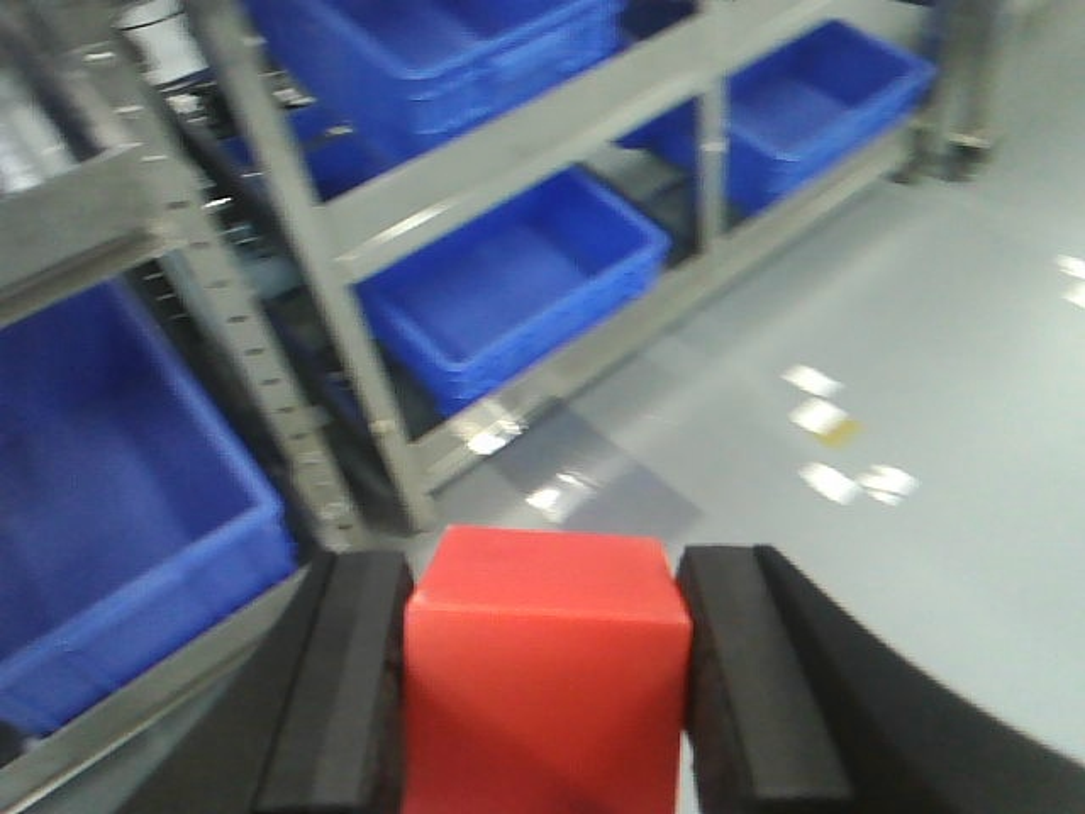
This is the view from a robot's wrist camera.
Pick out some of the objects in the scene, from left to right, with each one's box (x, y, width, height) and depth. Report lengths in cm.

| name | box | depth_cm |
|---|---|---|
| blue plastic bin | [0, 285, 293, 449] | 113.5 |
| metal shelf rack | [0, 0, 368, 812] | 64.8 |
| metal shelf rack | [185, 0, 729, 529] | 96.0 |
| blue plastic bin | [248, 0, 372, 161] | 92.8 |
| blue plastic bin | [358, 171, 312, 244] | 139.1 |
| blue plastic bin | [622, 20, 312, 194] | 163.5 |

